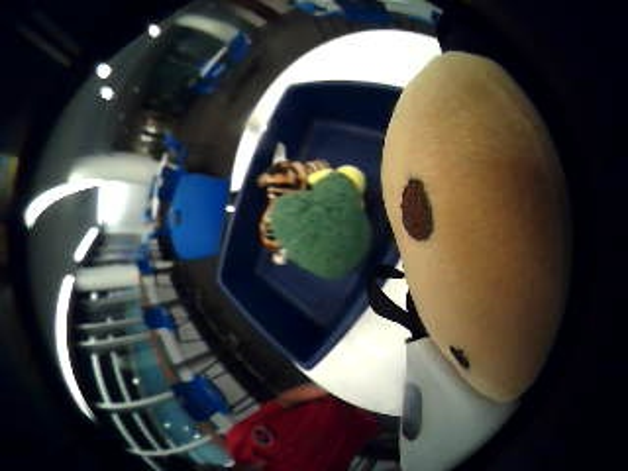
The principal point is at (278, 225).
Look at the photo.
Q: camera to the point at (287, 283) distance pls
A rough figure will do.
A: About 303 mm.
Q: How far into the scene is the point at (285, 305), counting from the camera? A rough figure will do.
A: About 282 mm from the camera.
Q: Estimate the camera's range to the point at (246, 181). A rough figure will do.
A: I'd say 265 mm.
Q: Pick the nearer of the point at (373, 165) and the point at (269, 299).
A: The point at (373, 165) is in front.
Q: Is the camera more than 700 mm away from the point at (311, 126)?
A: No
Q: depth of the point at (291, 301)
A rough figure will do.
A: Roughly 291 mm.
